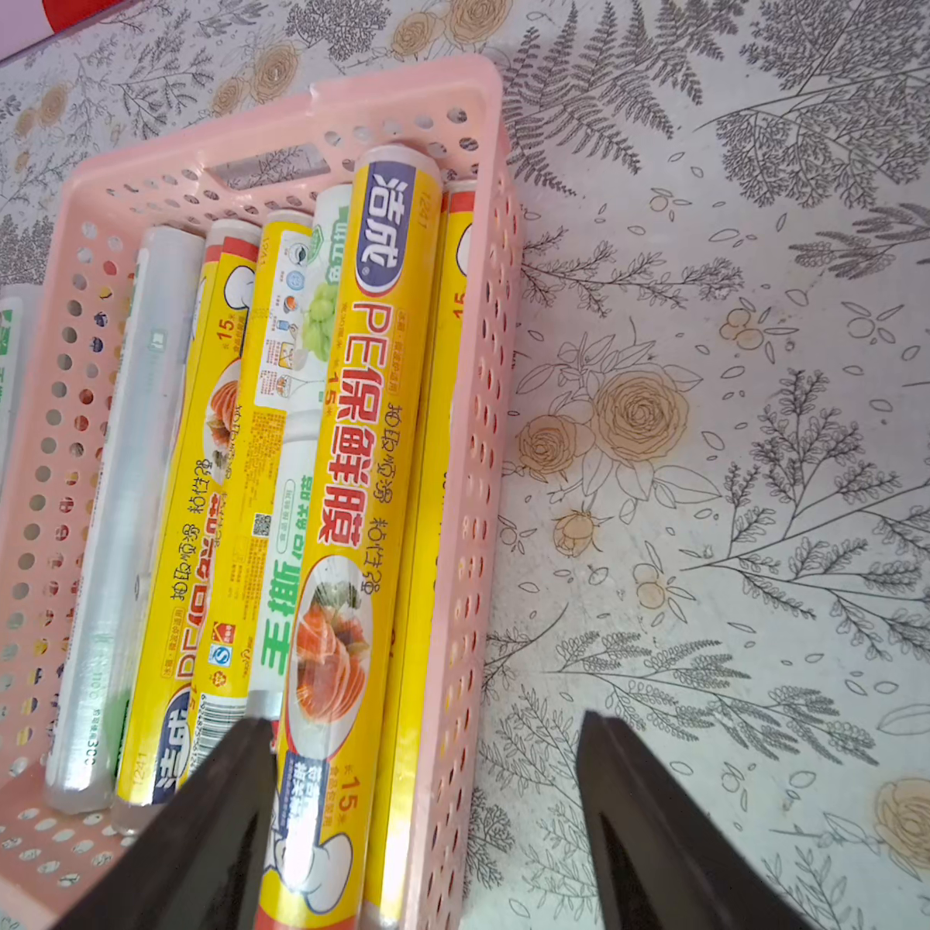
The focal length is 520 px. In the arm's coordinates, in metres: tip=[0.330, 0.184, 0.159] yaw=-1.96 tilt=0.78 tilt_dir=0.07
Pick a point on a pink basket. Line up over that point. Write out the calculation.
Pink basket: pixel (29, 854)
Going straight down, the gripper lands at: (560, 655)
Gap right in the image ≈ -0.245 m
Gap up in the image ≈ -0.092 m
Image right, in the arm's axes = (cos(yaw), sin(yaw)) = (cos(-1.96), sin(-1.96)) = (-0.379, -0.925)
Image up, in the arm's axes = (-sin(yaw), cos(yaw)) = (0.925, -0.379)
Move = gap right * image right + gap up * image up = -0.245 * (-0.379, -0.925) + (-0.092) * (0.925, -0.379) = (0.008, 0.261) m
Target = tip + move = (0.330, 0.184) + (0.008, 0.261) = (0.338, 0.445) m
Length of the move = sqrt(0.008^2 + 0.261^2) = 0.261 m
Already lined up (within 0.02 m)? 0.261 >= 0.02, so no
